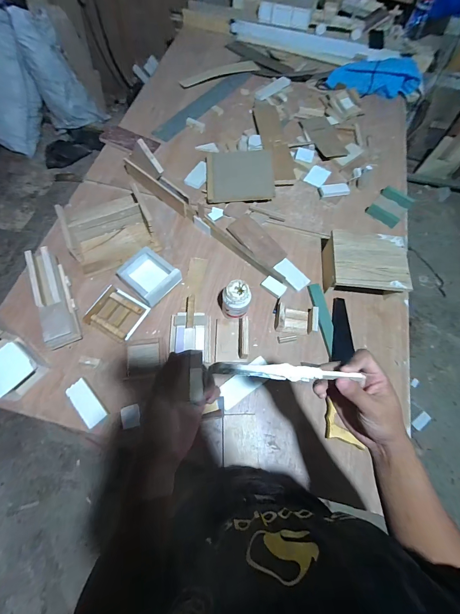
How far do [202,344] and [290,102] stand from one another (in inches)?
46.29

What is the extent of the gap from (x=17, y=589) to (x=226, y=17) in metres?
2.775

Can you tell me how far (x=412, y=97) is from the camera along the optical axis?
4.270 ft

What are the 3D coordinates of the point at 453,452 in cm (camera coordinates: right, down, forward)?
(113.5, 73.9, 141.3)

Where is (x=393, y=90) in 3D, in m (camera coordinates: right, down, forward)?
(0.754, -0.997, 1.281)

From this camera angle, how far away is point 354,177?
3.558ft

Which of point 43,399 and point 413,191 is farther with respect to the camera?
point 413,191

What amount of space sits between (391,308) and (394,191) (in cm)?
49.0

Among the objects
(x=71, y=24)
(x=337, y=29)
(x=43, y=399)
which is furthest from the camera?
(x=71, y=24)

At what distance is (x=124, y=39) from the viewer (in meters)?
1.966

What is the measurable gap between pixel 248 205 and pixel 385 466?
877 mm

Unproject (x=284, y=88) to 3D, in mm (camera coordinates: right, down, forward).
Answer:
(251, -1009, 1283)

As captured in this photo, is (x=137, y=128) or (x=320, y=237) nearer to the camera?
(x=320, y=237)

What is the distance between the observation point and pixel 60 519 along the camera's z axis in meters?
1.176

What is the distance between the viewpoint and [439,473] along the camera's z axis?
138.9 cm

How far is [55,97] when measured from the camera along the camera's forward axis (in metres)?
1.933

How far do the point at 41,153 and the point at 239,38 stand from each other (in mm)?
1588

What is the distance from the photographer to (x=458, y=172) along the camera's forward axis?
2.130m

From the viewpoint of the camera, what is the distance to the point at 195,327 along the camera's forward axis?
0.782 meters

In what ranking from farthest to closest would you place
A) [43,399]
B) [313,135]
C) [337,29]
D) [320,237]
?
[337,29] → [313,135] → [320,237] → [43,399]

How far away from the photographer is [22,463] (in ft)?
4.029

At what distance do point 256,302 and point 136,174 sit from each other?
65.9cm

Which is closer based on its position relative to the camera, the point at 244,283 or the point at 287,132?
the point at 244,283
